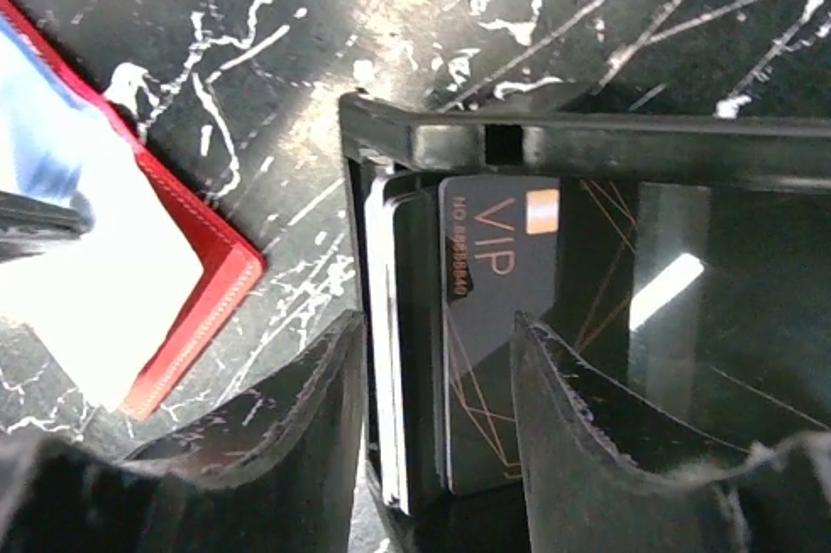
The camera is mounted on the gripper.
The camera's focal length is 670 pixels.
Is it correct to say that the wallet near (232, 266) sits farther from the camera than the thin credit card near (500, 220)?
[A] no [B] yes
[B]
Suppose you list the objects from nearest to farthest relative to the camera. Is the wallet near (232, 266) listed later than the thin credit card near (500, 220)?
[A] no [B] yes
[B]
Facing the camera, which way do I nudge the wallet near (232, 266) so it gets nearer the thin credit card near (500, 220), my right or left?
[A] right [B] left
[B]
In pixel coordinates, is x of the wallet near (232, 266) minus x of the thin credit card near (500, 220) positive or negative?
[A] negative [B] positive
[A]
